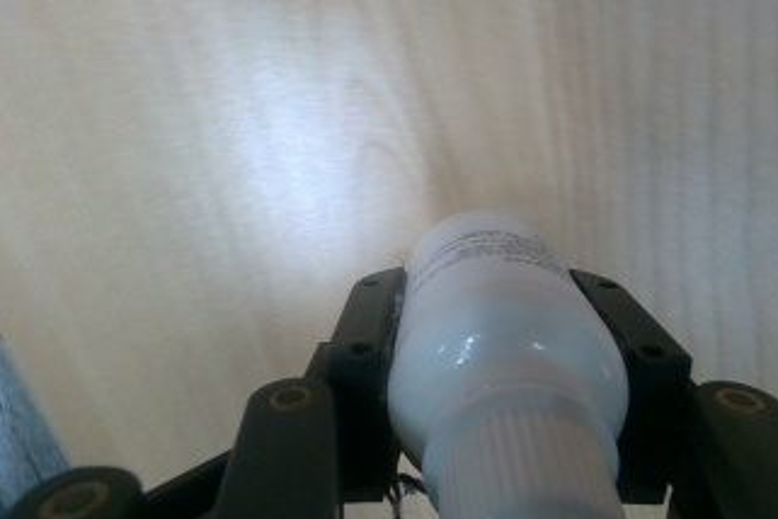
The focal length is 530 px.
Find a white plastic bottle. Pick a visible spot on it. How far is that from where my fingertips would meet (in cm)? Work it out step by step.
Where the fingertips would meet: at (472, 321), depth ~ 11.2 cm
White plastic bottle: at (507, 381), depth ~ 6.5 cm
Ahead = object depth - fingertip depth = 6.5 - 11.2 = -4.7 cm
Right of the fingertips ~ 0.1 cm
Down from the fingertips ~ 0.5 cm
Straight-line distance = sqrt(ahead**2 + right**2 + down**2) = sqrt((-4.7)**2 + 0.1**2 + 0.5**2) = 4.7 cm
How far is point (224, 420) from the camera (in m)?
0.16
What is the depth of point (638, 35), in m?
0.12
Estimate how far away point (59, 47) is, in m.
0.13
